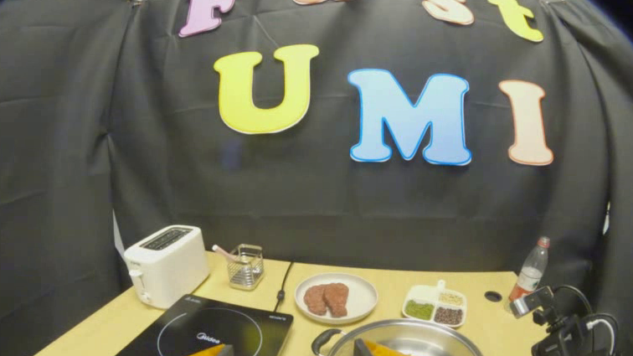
**Question:** the spot at (297,112) further than 600 millimeters from cam
Reply YES or NO.
**Answer:** YES

**Question:** the spot at (152,317) further than 910 millimeters from cam
Reply YES or NO.
**Answer:** NO

**Question:** the white toaster at (167,264) further than 820 millimeters from cam
Reply YES or NO.
**Answer:** NO

**Question:** the spot at (266,273) further than 1000 millimeters from cam
Reply YES or NO.
**Answer:** NO

**Question:** the spot at (354,133) further than 500 millimeters from cam
Reply YES or NO.
**Answer:** YES

**Question:** the spot at (298,252) further than 700 millimeters from cam
Reply YES or NO.
**Answer:** YES

**Question:** What depth would a depth sensor at the camera report for the spot at (191,113)? A rough figure will do.
**Answer:** Close to 834 millimeters.

